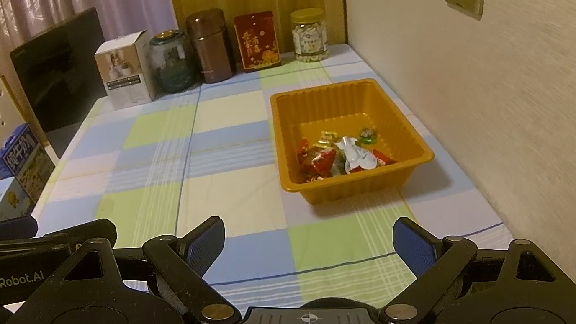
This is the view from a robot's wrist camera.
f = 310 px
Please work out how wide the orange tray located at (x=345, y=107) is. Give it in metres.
Approximately 0.215 m.

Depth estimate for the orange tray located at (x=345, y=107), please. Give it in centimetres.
Looks like 62.4 cm.

